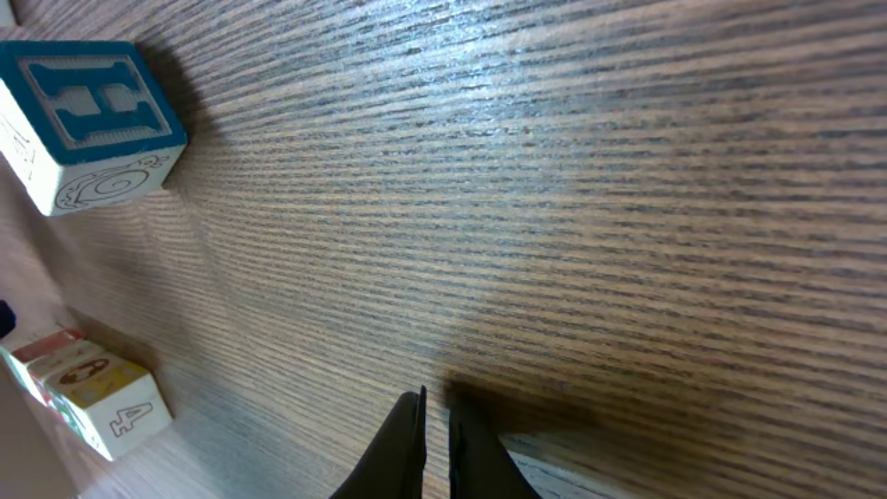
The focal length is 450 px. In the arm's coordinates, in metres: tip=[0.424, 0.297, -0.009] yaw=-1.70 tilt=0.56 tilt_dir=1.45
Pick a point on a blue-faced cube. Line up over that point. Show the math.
Blue-faced cube: at (93, 139)
Going straight down, the gripper lands at: (449, 400)
Offset right in the image ~ -0.083 m
Offset up in the image ~ 0.051 m
Image right, in the arm's axes = (cos(yaw), sin(yaw)) = (cos(-1.70), sin(-1.70)) = (-0.129, -0.992)
Image up, in the arm's axes = (-sin(yaw), cos(yaw)) = (0.992, -0.129)
Move = offset right * image right + offset up * image up = -0.083 * (-0.129, -0.992) + 0.051 * (0.992, -0.129) = (0.061, 0.076) m
New position = tip + move = (0.424, 0.297) + (0.061, 0.076) = (0.485, 0.373) m
Distance to move = sqrt(0.061**2 + 0.076**2) = 0.097 m
Already lined up (within 0.02 m)? 0.097 >= 0.02, so no
